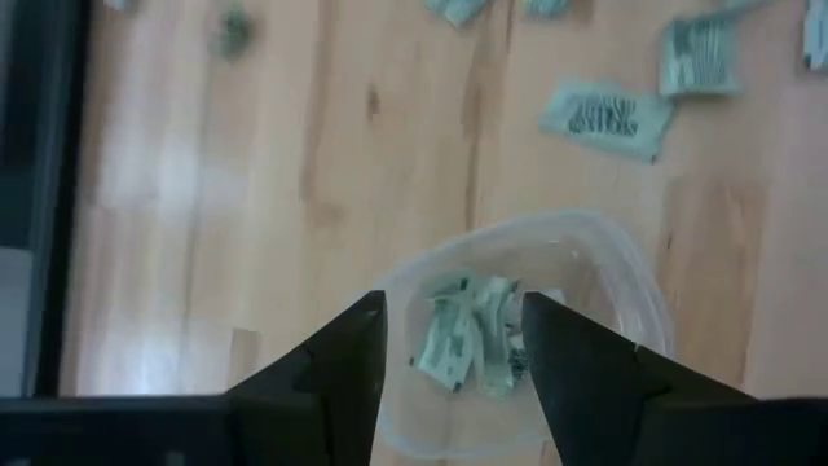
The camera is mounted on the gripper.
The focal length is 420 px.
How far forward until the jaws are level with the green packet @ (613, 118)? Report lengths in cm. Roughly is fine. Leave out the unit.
13

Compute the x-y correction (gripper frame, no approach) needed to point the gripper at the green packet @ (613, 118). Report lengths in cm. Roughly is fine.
right: 9, up: 4

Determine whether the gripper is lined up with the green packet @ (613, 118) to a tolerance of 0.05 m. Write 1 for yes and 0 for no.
0

